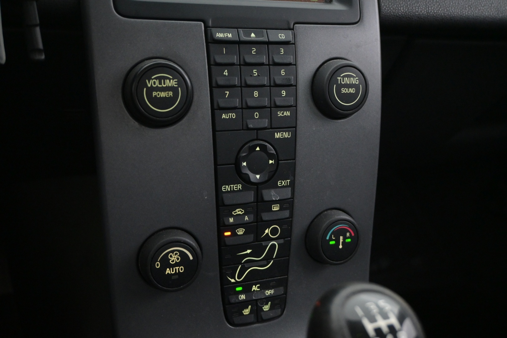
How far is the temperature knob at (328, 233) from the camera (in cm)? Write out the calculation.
Endpoints: (332, 209), (332, 264)
Actual size: about 4.2 cm
Apparent size = 264 - 209 = 55 px
Focal length: about 510 px
Depth = focal length * actual size / apparent size = 510 * 4.2 / 55 = 38.9 cm
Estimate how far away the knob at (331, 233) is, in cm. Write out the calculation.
Endpoints: (331, 209), (331, 264)
Actual size: about 4.2 cm
Apparent size = 264 - 209 = 55 px
Depth = focal length * actual size / apparent size = 510 * 4.2 / 55 = 38.9 cm
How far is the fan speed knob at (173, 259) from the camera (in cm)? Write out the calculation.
Endpoints: (138, 259), (201, 259)
Actual size: about 4.3 cm
Apparent size = 201 - 138 = 63 px
Depth = focal length * actual size / apparent size = 510 * 4.3 / 63 = 34.8 cm
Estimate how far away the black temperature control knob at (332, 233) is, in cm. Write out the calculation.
Endpoints: (332, 209), (332, 264)
Actual size: about 4.2 cm
Apparent size = 264 - 209 = 55 px
Depth = focal length * actual size / apparent size = 510 * 4.2 / 55 = 38.9 cm
